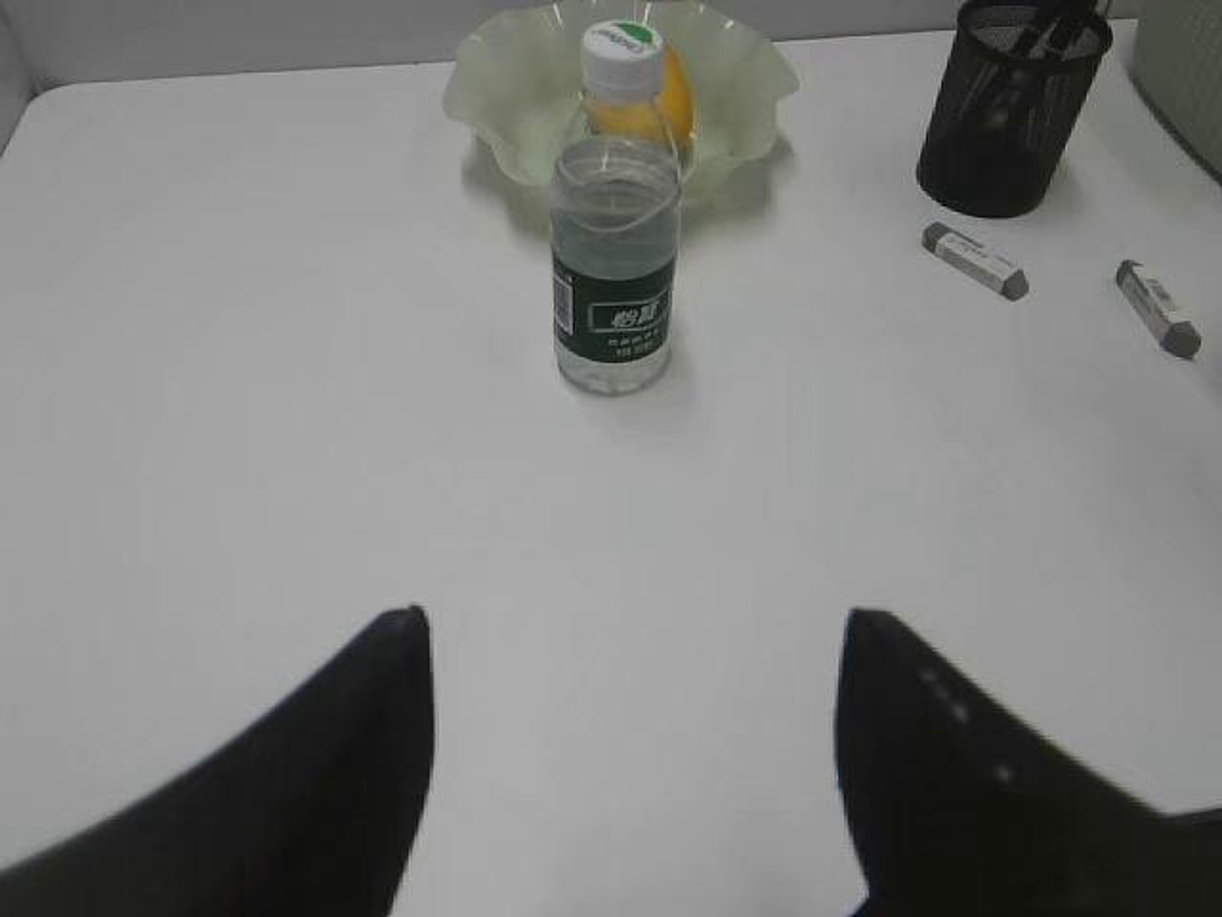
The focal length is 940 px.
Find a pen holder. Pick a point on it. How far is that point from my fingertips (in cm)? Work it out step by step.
Where the fingertips would meet: pixel (628, 672), depth ≈ 12.0 cm
Pen holder: pixel (1024, 62), depth ≈ 49.2 cm
Ahead = object depth − fingertip depth = 49.2 − 12.0 = 37.2 cm
Right of the fingertips ≈ 21.2 cm
Down from the fingertips ≈ -22.0 cm
Total distance = √(ahead² + right² + down²) = √(37.2² + 21.2² + (-22.0)²) = 48.1 cm
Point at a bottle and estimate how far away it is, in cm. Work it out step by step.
Location: (617, 182)
Edge pixels: (550, 208), (678, 208)
Size in the image = 678 − 550 = 128 px
True size ≈ 5.5 cm
Distance = focal length × true size ÷ size in the image = 940 × 5.5 ÷ 128 = 40.4 cm
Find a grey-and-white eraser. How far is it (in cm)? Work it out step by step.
Location: (948, 243)
Edge pixels: (925, 230), (1028, 292)
Size in the image = √((1028 − 925)² + (292 − 230)²) = 120 px
True size ≈ 6.6 cm
Distance = focal length × true size ÷ size in the image = 940 × 6.6 ÷ 120 = 51.7 cm
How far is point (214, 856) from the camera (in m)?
0.068
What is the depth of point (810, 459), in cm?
44.3
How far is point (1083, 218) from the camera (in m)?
0.564
